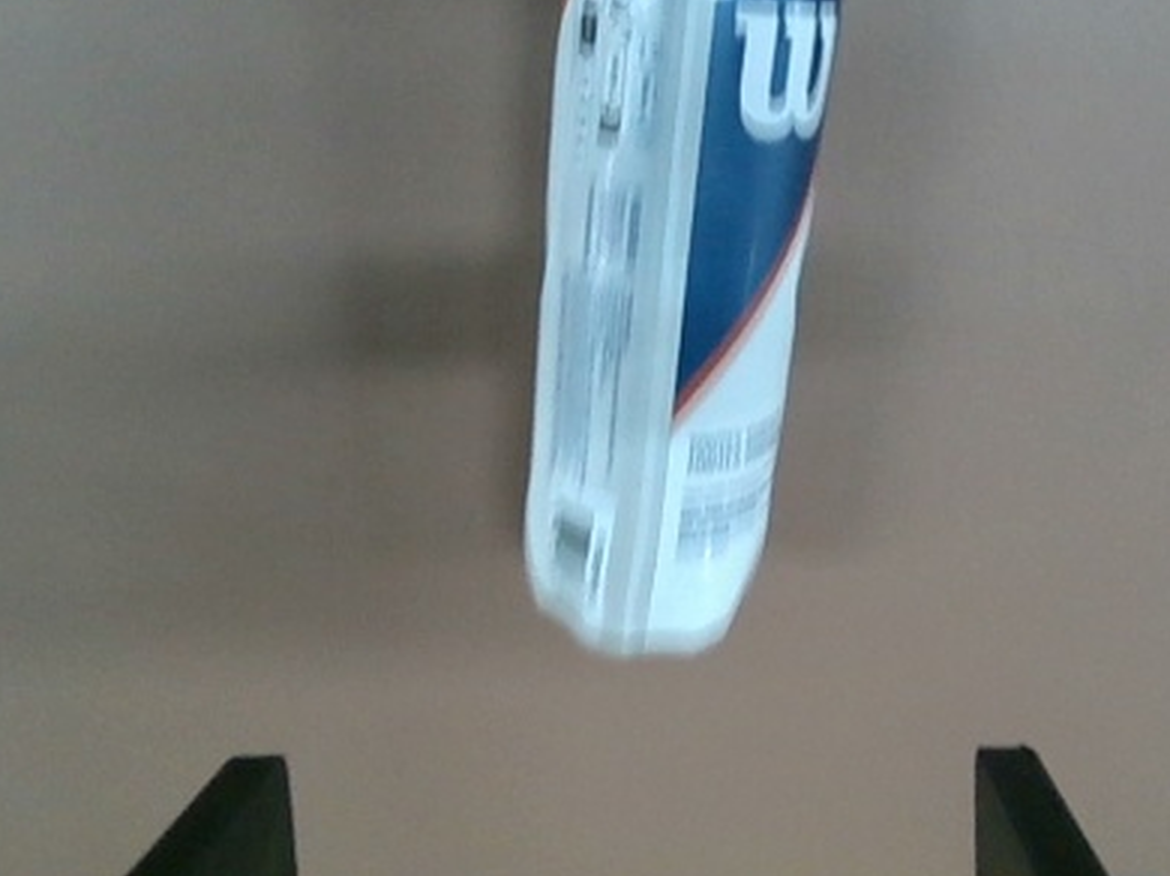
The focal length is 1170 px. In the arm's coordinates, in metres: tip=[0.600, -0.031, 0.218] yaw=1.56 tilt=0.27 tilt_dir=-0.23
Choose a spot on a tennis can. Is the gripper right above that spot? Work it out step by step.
Tennis can: pixel (679, 280)
Going straight down, the gripper lands at: (697, 361)
Gap right in the picture ≈ -0.004 m
Gap up in the picture ≈ 0.022 m
Picture right, in the arm's axes = (cos(yaw), sin(yaw)) = (cos(1.56), sin(1.56)) = (0.011, 1.000)
Picture up, in the arm's axes = (-sin(yaw), cos(yaw)) = (-1.000, 0.011)
Move = gap right * picture right + gap up * picture up = -0.004 * (0.011, 1.000) + 0.022 * (-1.000, 0.011) = (-0.022, -0.004) m
Target = tip + move = (0.600, -0.031) + (-0.022, -0.004) = (0.578, -0.035) m
Distance to move = sqrt((-0.022)^2 + (-0.004)^2) = 0.022 m
Lined up (within 0.02 m)? 0.022 >= 0.02, so no
